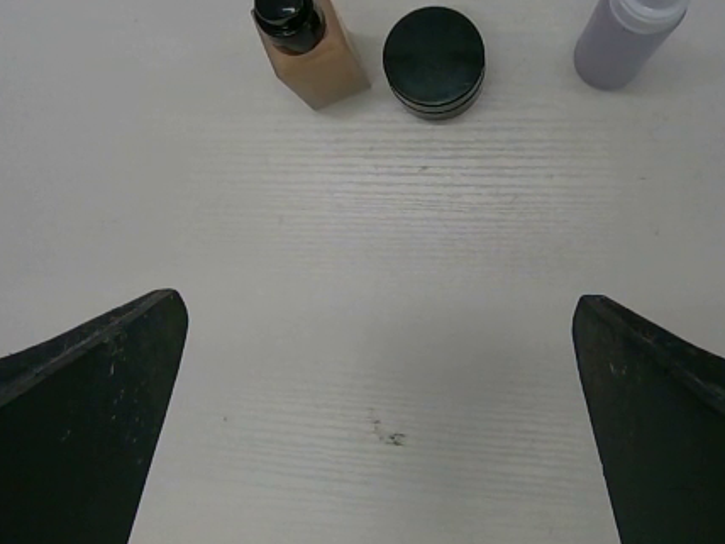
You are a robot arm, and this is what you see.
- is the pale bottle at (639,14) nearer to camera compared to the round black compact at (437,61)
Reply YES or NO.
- YES
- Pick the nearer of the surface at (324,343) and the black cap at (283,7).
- Closer: the black cap at (283,7)
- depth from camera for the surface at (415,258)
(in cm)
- Roughly 31.6 cm from the viewpoint.
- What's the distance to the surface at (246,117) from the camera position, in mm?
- Depth: 327 mm.
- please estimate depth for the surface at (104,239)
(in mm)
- Depth: 341 mm.
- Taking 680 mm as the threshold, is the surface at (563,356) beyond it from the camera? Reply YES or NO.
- NO
